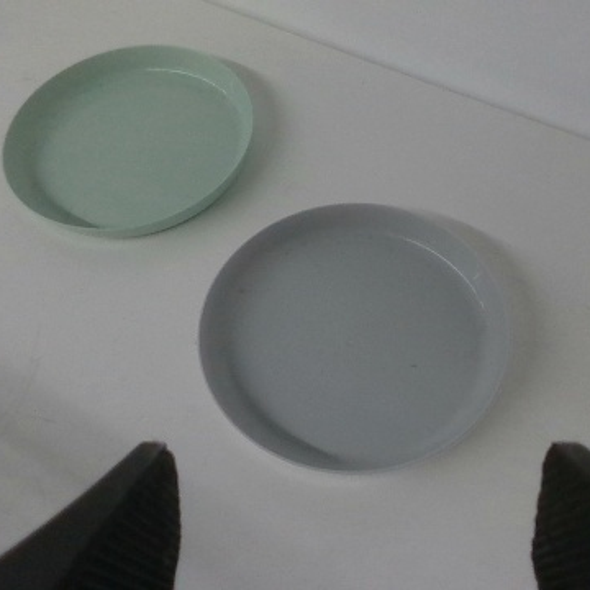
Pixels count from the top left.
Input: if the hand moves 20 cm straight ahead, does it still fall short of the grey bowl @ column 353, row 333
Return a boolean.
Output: True
